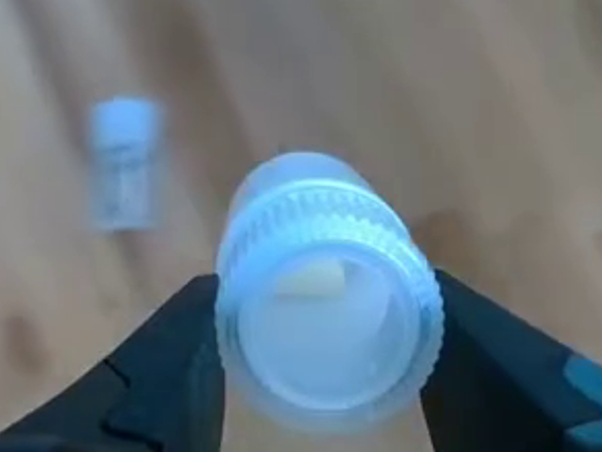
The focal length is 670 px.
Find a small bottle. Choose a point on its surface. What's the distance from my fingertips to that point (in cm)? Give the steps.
Where the fingertips would meet: at (322, 300), depth ≈ 10.9 cm
Small bottle: at (330, 298), depth ≈ 9.2 cm
Forward = object depth − fingertip depth = 9.2 − 10.9 = -1.7 cm
Right of the fingertips ≈ 0.0 cm
Down from the fingertips ≈ -0.3 cm
Total distance = √(forward² + right² + down²) = √((-1.7)² + 0.0² + (-0.3)²) = 1.7 cm
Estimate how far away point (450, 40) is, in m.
0.345
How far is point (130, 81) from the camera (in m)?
0.351
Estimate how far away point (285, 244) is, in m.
0.088
